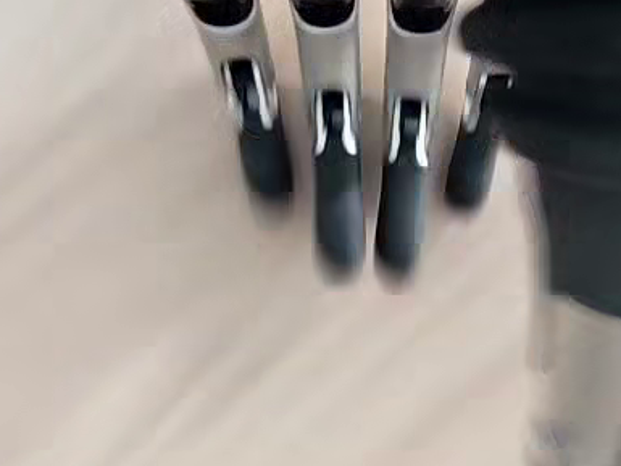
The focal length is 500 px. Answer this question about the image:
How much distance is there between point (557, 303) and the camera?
0.205 feet

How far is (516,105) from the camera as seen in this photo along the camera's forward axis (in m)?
0.05

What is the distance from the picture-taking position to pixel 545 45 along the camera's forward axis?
0.04 meters

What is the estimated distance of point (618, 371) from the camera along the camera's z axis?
63mm

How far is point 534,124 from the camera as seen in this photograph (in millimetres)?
49

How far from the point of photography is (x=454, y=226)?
0.431ft

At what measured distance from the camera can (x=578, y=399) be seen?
71 millimetres

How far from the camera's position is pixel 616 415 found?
0.227 feet

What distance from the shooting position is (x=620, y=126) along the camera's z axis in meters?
0.04

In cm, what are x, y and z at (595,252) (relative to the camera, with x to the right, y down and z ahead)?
(3.2, 0.2, 5.4)
